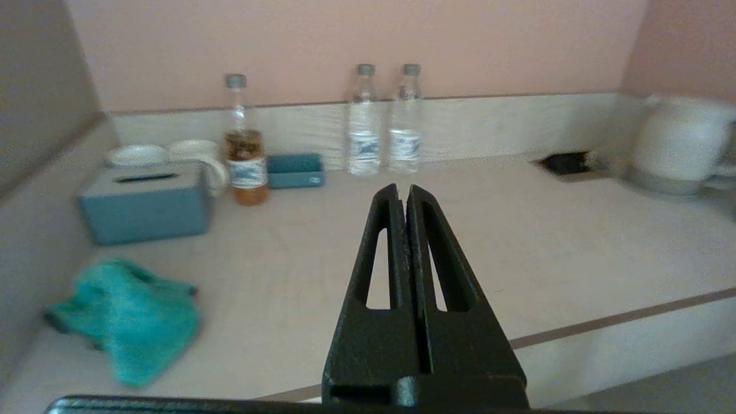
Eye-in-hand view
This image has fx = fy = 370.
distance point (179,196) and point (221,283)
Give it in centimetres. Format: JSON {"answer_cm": 15.3}
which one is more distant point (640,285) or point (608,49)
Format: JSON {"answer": "point (608,49)"}
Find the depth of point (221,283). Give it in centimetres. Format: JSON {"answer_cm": 50.8}
